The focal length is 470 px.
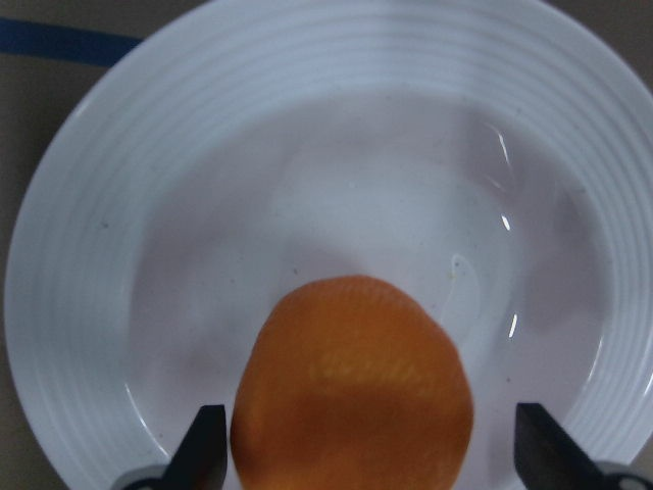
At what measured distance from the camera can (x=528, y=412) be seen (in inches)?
5.36

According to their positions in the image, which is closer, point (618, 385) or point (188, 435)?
point (188, 435)

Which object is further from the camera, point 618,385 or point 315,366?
point 618,385

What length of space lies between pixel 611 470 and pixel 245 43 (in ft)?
0.606

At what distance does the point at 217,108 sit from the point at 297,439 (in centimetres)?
8.9

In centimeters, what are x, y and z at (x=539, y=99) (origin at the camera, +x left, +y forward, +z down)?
(-6.0, 13.6, -4.2)

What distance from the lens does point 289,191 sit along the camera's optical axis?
153 millimetres

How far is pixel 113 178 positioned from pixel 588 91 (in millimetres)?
136

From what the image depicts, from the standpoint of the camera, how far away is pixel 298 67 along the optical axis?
128mm

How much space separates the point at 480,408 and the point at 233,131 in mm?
144

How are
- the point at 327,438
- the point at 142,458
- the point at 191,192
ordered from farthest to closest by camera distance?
1. the point at 142,458
2. the point at 191,192
3. the point at 327,438

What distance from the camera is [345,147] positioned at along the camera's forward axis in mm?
146

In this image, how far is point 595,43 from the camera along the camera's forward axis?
0.129 meters

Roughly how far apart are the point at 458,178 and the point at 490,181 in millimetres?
10

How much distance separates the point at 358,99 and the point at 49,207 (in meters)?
0.090

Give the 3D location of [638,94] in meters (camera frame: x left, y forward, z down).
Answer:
(-0.088, 0.135, -0.044)

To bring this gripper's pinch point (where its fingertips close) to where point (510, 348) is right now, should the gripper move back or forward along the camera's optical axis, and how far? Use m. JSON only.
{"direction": "forward", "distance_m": 0.023}

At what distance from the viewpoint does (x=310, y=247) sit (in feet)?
0.544

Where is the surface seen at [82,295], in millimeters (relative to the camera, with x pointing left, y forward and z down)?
(74, 141, 14)

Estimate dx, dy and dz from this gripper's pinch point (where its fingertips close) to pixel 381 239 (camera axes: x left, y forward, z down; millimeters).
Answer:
(-6, 7, -60)

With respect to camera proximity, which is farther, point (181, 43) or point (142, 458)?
point (142, 458)

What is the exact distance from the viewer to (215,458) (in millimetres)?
132

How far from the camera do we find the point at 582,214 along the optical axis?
0.152 meters

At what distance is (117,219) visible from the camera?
0.445ft

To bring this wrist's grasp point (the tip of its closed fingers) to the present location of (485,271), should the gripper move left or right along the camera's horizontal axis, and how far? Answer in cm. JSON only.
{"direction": "right", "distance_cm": 4.5}

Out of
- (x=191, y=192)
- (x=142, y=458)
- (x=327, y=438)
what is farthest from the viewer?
(x=142, y=458)

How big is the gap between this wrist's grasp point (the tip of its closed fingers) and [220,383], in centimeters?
5.5
